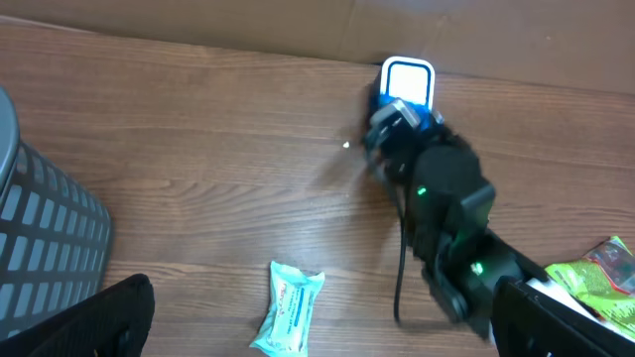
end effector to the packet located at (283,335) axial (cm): 22
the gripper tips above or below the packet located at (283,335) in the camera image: above
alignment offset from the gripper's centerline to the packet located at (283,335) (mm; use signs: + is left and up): [46, -296]
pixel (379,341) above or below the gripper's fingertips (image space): below
